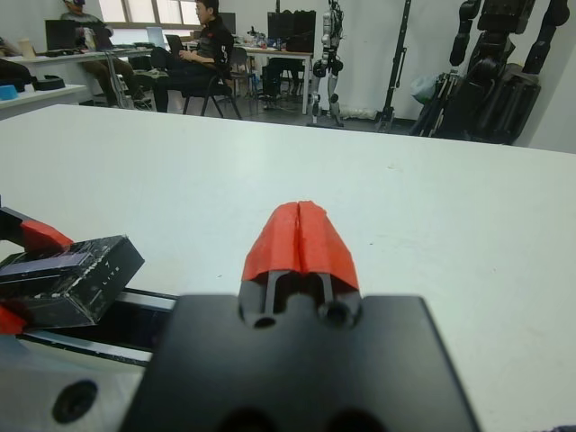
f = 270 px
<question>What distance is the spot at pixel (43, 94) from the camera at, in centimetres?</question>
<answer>The spot at pixel (43, 94) sits about 130.2 cm away.</answer>
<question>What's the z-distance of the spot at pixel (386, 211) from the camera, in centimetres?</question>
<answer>Looks like 32.3 cm.</answer>
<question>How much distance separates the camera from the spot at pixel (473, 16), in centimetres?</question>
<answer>That's 141.5 cm.</answer>
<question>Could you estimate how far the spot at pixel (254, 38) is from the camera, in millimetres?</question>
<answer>It's about 3015 mm away.</answer>
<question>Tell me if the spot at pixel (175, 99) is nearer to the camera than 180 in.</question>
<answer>Yep.</answer>
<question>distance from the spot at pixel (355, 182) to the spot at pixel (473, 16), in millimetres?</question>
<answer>Looks like 1739 mm.</answer>
